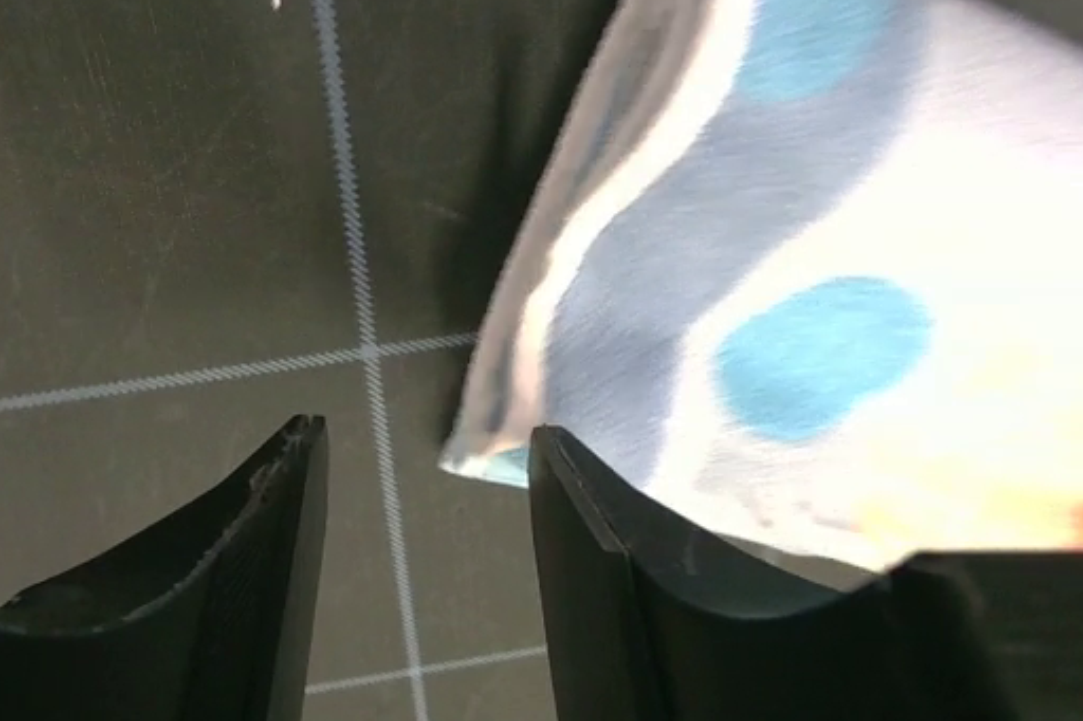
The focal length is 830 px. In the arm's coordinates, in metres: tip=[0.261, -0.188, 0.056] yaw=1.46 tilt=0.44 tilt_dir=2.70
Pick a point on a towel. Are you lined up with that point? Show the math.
Towel: at (809, 286)
Where the gripper would land: (402, 348)
Gap right in the picture: about 0.082 m
Gap up in the picture: about 0.018 m
Picture right, in the arm's axes = (cos(yaw), sin(yaw)) = (cos(1.46), sin(1.46)) = (0.111, 0.994)
Picture up, in the arm's axes = (-sin(yaw), cos(yaw)) = (-0.994, 0.111)
Move = gap right * picture right + gap up * picture up = 0.082 * (0.111, 0.994) + 0.018 * (-0.994, 0.111) = (-0.009, 0.084) m
Goal = tip + move = (0.261, -0.188) + (-0.009, 0.084) = (0.252, -0.104) m
Distance to move = sqrt((-0.009)^2 + 0.084^2) = 0.084 m
Lined up (within 0.02 m)? 0.084 >= 0.02, so no
